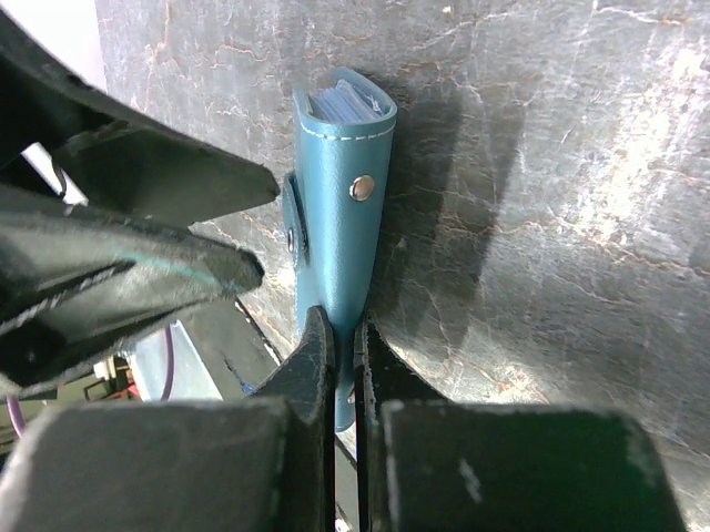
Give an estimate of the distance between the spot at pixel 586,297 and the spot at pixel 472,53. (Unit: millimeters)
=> 71 millimeters
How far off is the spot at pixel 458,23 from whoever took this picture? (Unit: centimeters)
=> 11.9 centimeters
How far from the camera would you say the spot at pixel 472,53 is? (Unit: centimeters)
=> 11.7 centimeters
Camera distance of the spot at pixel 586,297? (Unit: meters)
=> 0.107 meters
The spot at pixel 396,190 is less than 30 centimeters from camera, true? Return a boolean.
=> true
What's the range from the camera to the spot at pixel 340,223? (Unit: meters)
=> 0.109 meters
